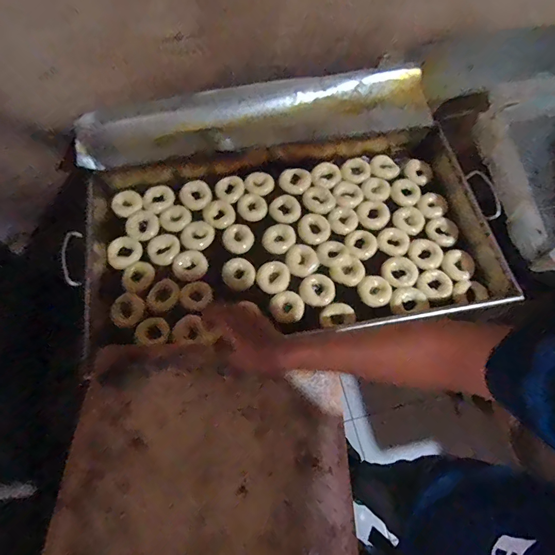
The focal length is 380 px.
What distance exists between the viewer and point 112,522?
552 mm

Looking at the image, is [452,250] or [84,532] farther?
[452,250]

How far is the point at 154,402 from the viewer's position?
0.645m

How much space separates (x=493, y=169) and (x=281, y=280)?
0.638 m

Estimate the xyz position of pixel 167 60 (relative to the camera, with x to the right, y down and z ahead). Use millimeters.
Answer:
(-228, -449, 791)

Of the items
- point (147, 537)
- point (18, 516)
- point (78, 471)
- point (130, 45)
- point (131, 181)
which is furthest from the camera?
point (131, 181)

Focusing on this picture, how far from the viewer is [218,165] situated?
0.960m

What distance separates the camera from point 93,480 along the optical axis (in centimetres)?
58.3

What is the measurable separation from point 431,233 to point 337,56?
0.464 meters

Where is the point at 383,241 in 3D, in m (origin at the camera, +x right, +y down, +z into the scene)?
(0.244, -0.083, 0.881)

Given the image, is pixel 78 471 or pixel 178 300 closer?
pixel 78 471

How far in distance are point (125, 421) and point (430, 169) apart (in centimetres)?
88.7

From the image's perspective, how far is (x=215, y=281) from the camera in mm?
856

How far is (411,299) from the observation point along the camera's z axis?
32.65 inches

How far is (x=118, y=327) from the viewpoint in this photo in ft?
2.620

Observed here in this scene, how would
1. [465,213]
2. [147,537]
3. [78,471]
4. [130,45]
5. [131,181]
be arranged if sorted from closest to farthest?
[147,537], [78,471], [130,45], [465,213], [131,181]

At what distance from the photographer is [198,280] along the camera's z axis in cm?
83.6

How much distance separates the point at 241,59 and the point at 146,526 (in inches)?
34.80

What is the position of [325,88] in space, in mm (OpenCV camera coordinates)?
(116, -460, 929)

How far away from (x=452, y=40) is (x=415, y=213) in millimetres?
436

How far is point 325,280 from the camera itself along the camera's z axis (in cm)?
84.8

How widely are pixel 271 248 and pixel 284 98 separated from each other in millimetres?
367

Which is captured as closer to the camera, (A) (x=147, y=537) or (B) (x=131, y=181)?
(A) (x=147, y=537)
